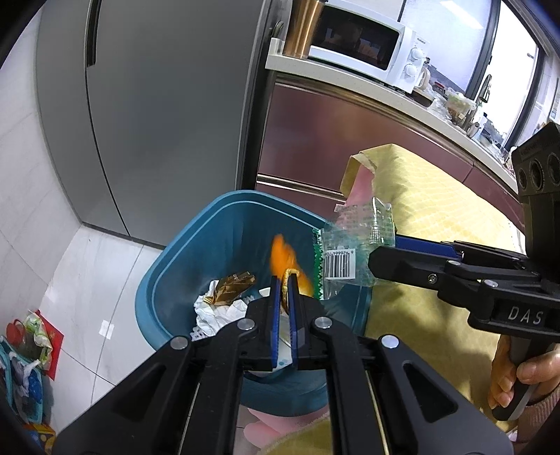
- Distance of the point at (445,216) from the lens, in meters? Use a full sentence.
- The distance from the camera to the point at (445,216) is 0.226 m.
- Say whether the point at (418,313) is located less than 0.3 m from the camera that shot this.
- yes
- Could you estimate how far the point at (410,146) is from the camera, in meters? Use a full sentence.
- Measured from the camera, the point at (410,146) is 0.536 m away.
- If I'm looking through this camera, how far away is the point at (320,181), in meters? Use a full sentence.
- The camera depth at the point at (320,181) is 0.675 m.
